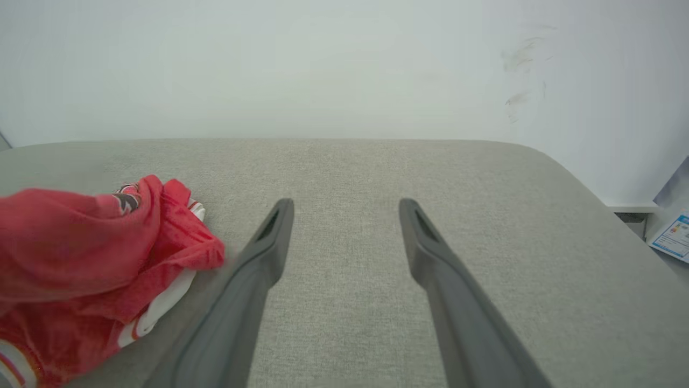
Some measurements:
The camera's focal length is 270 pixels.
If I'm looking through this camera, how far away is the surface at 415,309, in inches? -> 8.2in
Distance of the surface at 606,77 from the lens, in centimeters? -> 53.6cm
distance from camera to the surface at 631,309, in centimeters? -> 20.6cm
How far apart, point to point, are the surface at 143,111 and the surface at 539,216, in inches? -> 32.8in
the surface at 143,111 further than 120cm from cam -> No
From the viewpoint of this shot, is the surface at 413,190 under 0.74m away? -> Yes
